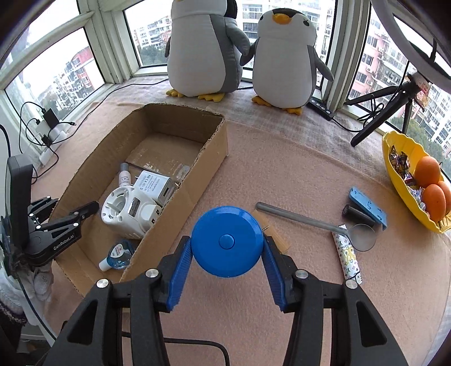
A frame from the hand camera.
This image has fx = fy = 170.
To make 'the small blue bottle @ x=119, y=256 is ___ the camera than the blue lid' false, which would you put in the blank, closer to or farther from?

closer to

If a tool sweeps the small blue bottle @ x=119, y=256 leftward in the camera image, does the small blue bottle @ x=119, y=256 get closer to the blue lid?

no

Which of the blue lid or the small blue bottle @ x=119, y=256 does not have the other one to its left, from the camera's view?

the small blue bottle

